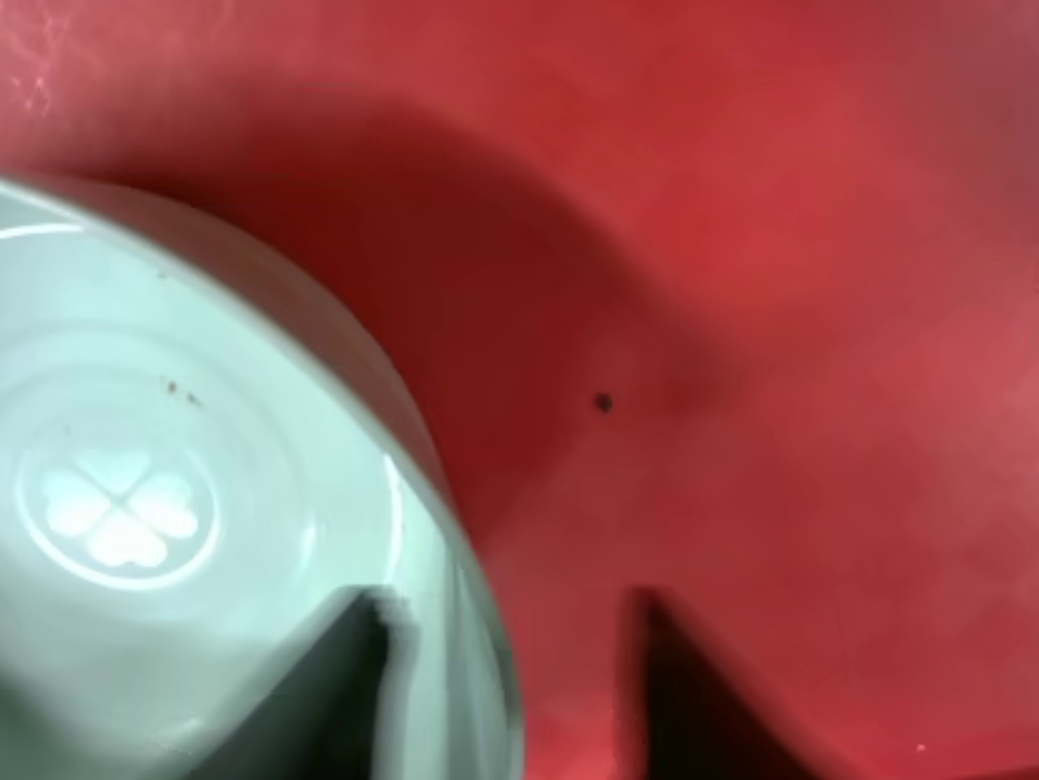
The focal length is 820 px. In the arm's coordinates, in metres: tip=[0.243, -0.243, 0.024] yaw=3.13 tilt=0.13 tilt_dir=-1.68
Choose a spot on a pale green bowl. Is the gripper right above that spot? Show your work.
Pale green bowl: at (86, 465)
Spot straight below the gripper: (506, 493)
Offset right in the picture: about -0.063 m
Offset up in the picture: about 0.005 m
Picture right, in the arm's axes = (cos(yaw), sin(yaw)) = (cos(3.13), sin(3.13)) = (-1.000, 0.012)
Picture up, in the arm's axes = (-sin(yaw), cos(yaw)) = (-0.012, -1.000)
Move = offset right * picture right + offset up * picture up = -0.063 * (-1.000, 0.012) + 0.005 * (-0.012, -1.000) = (0.063, -0.006) m
New position = tip + move = (0.243, -0.243) + (0.063, -0.006) = (0.306, -0.249) m
Distance to move = sqrt(0.063^2 + (-0.006)^2) = 0.063 m
Lined up (within 0.02 m)? 0.063 >= 0.02, so no
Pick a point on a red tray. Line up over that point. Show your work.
Red tray: at (914, 264)
Spot straight below the gripper: (506, 493)
Offset right in the picture: about 0.058 m
Offset up in the picture: about 0.037 m
Picture right, in the arm's axes = (cos(yaw), sin(yaw)) = (cos(3.13), sin(3.13)) = (-1.000, 0.012)
Picture up, in the arm's axes = (-sin(yaw), cos(yaw)) = (-0.012, -1.000)
Move = offset right * picture right + offset up * picture up = 0.058 * (-1.000, 0.012) + 0.037 * (-0.012, -1.000) = (-0.058, -0.036) m
New position = tip + move = (0.243, -0.243) + (-0.058, -0.036) = (0.185, -0.279) m
Distance to move = sqrt((-0.058)^2 + (-0.036)^2) = 0.068 m
Lined up to begin with (within 0.02 m)? 0.068 >= 0.02, so no
